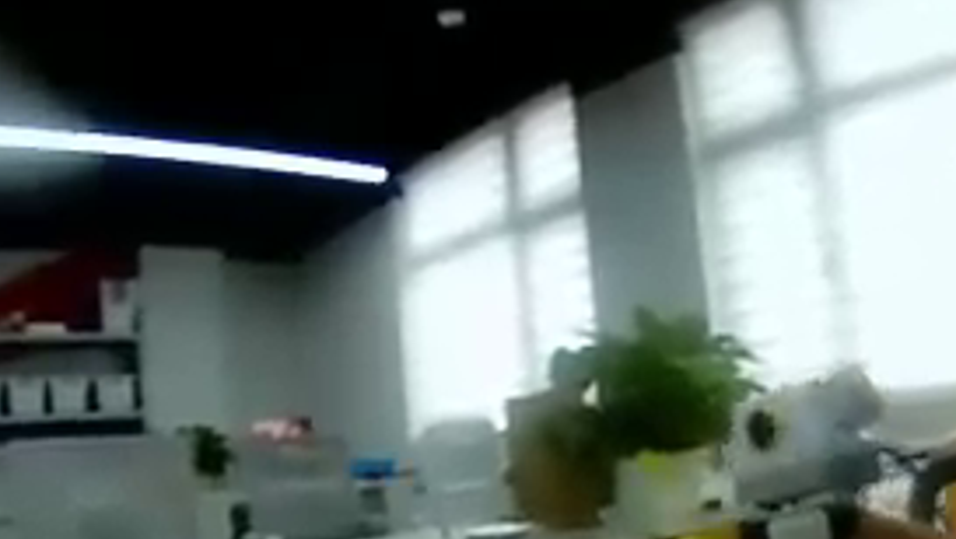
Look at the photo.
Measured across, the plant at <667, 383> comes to 28 cm.
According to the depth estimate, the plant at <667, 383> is 117 cm from the camera.
